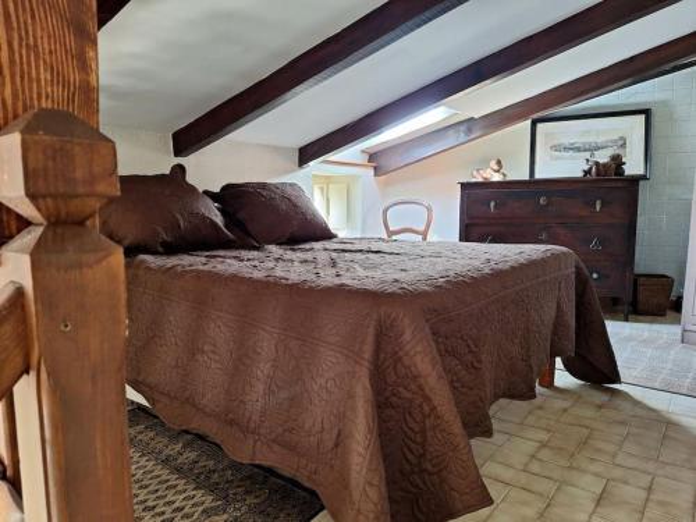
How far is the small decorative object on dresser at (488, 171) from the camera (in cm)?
438.7
